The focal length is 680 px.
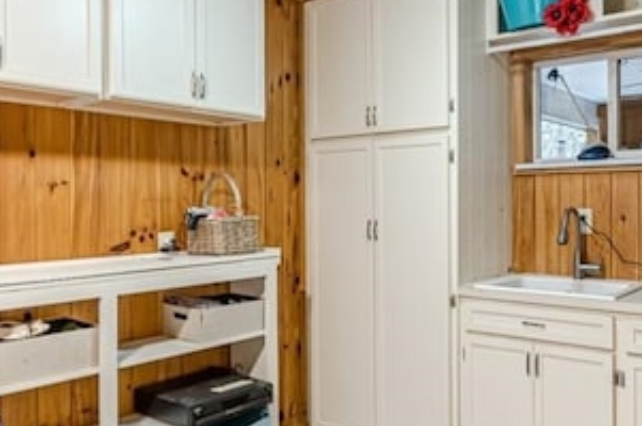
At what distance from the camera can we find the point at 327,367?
368cm

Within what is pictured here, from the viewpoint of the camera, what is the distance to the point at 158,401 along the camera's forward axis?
2885 millimetres

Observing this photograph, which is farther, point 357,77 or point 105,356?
point 357,77

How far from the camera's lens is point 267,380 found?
3135mm

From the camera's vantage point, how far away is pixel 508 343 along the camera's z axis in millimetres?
2961

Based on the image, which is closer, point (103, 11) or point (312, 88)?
point (103, 11)

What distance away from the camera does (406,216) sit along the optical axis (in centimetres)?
331

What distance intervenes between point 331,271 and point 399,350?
573mm

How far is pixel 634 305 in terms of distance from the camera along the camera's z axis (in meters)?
2.57

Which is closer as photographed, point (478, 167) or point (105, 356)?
point (105, 356)

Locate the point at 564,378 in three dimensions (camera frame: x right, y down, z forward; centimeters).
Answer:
(102, 69, 278)

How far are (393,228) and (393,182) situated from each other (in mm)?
233

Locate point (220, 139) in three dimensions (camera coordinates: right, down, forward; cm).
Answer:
(-48, -36, 336)

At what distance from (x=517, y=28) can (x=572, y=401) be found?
1.72 m

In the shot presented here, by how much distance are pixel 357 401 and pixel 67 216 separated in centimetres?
171

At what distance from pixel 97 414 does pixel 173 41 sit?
1531 millimetres

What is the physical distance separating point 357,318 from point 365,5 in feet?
5.28

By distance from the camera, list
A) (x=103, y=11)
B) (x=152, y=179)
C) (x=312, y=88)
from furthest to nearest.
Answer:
(x=312, y=88)
(x=152, y=179)
(x=103, y=11)

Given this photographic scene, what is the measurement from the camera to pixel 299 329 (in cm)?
378

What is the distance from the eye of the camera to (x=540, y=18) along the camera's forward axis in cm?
307

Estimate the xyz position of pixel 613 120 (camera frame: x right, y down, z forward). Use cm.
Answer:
(141, -45, 317)

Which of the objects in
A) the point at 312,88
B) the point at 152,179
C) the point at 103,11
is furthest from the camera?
the point at 312,88

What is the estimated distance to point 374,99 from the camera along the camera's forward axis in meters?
3.41
